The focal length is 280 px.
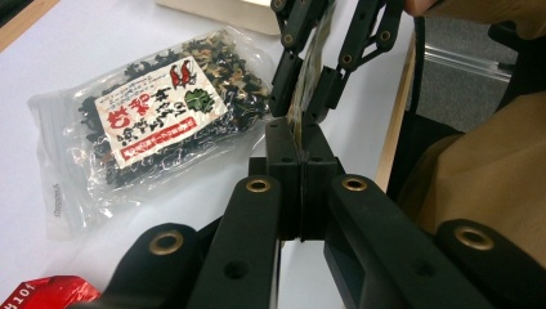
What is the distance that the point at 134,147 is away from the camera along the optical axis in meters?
0.28

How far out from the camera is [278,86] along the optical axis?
175mm

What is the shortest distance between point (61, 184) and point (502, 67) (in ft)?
5.10

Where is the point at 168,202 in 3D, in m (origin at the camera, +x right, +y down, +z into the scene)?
(-0.101, 0.048, 0.272)

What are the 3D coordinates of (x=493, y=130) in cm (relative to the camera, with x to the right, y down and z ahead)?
(22.4, -2.3, 27.8)

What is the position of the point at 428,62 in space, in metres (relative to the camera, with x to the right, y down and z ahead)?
(0.693, -0.405, 1.225)

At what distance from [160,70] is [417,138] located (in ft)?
1.13

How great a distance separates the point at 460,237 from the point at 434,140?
372mm

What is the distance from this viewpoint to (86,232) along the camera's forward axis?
257 millimetres

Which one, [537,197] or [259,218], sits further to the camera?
[537,197]

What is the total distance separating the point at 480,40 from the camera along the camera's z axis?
127.1cm

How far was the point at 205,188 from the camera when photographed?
277mm

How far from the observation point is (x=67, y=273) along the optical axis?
0.24 m

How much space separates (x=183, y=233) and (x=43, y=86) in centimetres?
39.7

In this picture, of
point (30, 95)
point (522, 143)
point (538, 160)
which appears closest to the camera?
point (538, 160)

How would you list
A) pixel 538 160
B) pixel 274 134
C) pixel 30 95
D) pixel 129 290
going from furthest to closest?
pixel 30 95
pixel 538 160
pixel 274 134
pixel 129 290

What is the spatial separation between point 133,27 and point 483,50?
145.5 centimetres

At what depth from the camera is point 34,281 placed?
0.690 ft

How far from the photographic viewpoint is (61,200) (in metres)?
0.27

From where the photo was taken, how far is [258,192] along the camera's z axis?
7.7 cm

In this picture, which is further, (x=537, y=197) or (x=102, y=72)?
(x=102, y=72)

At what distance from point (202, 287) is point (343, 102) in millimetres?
302
